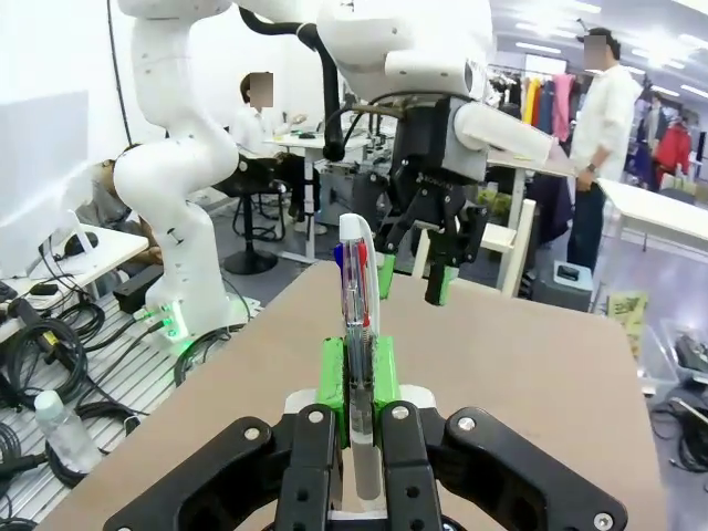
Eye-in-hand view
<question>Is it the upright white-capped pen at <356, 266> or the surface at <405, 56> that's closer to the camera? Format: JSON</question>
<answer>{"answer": "upright white-capped pen at <356, 266>"}</answer>
